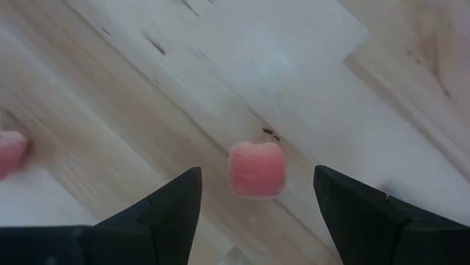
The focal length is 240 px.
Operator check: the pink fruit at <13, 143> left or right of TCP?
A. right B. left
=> B
